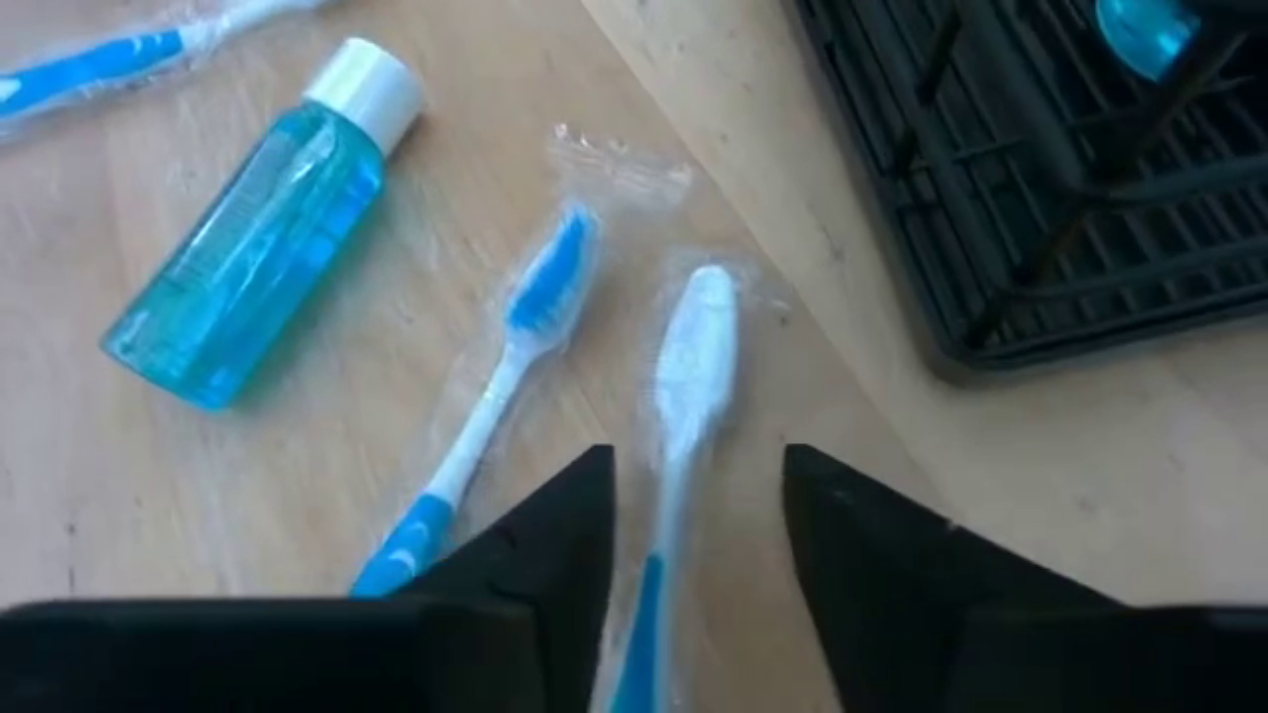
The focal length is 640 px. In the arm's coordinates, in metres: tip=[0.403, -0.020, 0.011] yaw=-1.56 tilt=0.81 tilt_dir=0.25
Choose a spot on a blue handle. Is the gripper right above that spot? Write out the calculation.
Blue handle: pixel (407, 553)
Where the gripper would land: (706, 481)
Error right in the image ~ -0.055 m
Error up in the image ~ -0.012 m
Image right, in the arm's axes = (cos(yaw), sin(yaw)) = (cos(-1.56), sin(-1.56)) = (0.011, -1.000)
Image up, in the arm's axes = (-sin(yaw), cos(yaw)) = (1.000, 0.011)
Move = error right * image right + error up * image up = -0.055 * (0.011, -1.000) + (-0.012) * (1.000, 0.011) = (-0.013, 0.055) m
Target = tip + move = (0.403, -0.020) + (-0.013, 0.055) = (0.390, 0.035) m
Distance to move = sqrt((-0.013)**2 + 0.055**2) = 0.057 m
Lined up (within 0.02 m)? 0.057 >= 0.02, so no
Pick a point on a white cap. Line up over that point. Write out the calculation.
White cap: pixel (367, 88)
Where the gripper would land: (706, 481)
Error right in the image ~ -0.071 m
Error up in the image ~ 0.089 m
Image right, in the arm's axes = (cos(yaw), sin(yaw)) = (cos(-1.56), sin(-1.56)) = (0.011, -1.000)
Image up, in the arm's axes = (-sin(yaw), cos(yaw)) = (1.000, 0.011)
Move = error right * image right + error up * image up = -0.071 * (0.011, -1.000) + 0.089 * (1.000, 0.011) = (0.088, 0.072) m
Target = tip + move = (0.403, -0.020) + (0.088, 0.072) = (0.491, 0.052) m
Distance to move = sqrt(0.088**2 + 0.072**2) = 0.114 m
Lined up before moving (within 0.02 m)? 0.114 >= 0.02, so no
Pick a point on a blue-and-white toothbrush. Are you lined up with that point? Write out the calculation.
Blue-and-white toothbrush: pixel (68, 80)
Where the gripper would land: (706, 481)
Error right in the image ~ -0.184 m
Error up in the image ~ 0.124 m
Image right, in the arm's axes = (cos(yaw), sin(yaw)) = (cos(-1.56), sin(-1.56)) = (0.011, -1.000)
Image up, in the arm's axes = (-sin(yaw), cos(yaw)) = (1.000, 0.011)
Move = error right * image right + error up * image up = -0.184 * (0.011, -1.000) + 0.124 * (1.000, 0.011) = (0.122, 0.185) m
Target = tip + move = (0.403, -0.020) + (0.122, 0.185) = (0.525, 0.165) m
Distance to move = sqrt(0.122**2 + 0.185**2) = 0.222 m
Lined up (within 0.02 m)? 0.222 >= 0.02, so no
